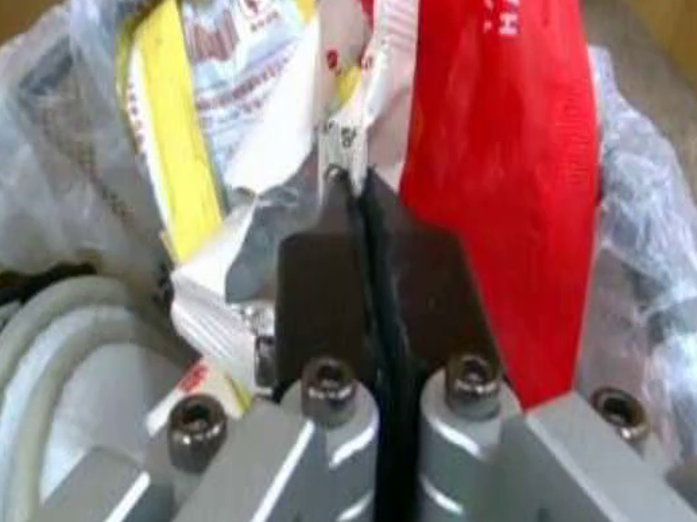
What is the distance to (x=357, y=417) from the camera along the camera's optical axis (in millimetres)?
93

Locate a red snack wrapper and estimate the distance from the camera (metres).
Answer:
[486,109], 0.148 metres

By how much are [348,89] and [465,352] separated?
0.067 meters

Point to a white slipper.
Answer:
[54,391]

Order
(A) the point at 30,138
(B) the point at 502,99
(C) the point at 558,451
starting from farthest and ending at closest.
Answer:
1. (A) the point at 30,138
2. (B) the point at 502,99
3. (C) the point at 558,451

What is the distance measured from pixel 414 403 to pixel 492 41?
2.83 inches

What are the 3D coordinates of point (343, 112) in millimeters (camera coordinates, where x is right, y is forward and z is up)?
(-2, 152, 26)

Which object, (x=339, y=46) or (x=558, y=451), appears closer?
(x=558, y=451)

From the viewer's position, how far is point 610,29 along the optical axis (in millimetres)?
711

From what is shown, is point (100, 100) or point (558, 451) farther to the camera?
point (100, 100)

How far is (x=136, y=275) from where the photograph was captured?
21.6 centimetres

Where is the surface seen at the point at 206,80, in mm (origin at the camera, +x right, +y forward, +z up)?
(-37, 167, 35)

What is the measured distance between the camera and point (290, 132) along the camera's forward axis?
15.6 cm

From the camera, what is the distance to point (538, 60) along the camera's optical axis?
144 millimetres

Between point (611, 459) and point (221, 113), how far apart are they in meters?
0.118

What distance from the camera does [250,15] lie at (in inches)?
6.56

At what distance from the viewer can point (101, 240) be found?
20.7 cm

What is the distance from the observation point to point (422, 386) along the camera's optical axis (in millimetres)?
101
